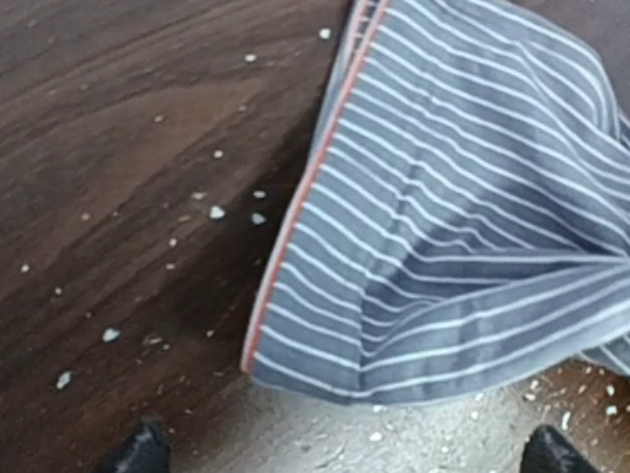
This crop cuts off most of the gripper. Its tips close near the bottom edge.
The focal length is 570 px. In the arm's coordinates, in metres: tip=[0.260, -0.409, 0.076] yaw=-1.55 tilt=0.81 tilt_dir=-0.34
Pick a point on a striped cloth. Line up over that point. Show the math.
Striped cloth: pixel (487, 230)
Going straight down, the gripper lands at: (270, 413)
Offset right in the picture ≈ 0.068 m
Offset up in the picture ≈ 0.056 m
Picture right, in the arm's axes = (cos(yaw), sin(yaw)) = (cos(-1.55), sin(-1.55)) = (0.021, -1.000)
Picture up, in the arm's axes = (-sin(yaw), cos(yaw)) = (1.000, 0.021)
Move = offset right × picture right + offset up × picture up = 0.068 × (0.021, -1.000) + 0.056 × (1.000, 0.021) = (0.057, -0.067) m
Goal = tip + move = (0.260, -0.409) + (0.057, -0.067) = (0.317, -0.476) m
Length of the move = √(0.057² + (-0.067)²) = 0.088 m
Already lined up (within 0.02 m)? 0.088 ≥ 0.02, so no
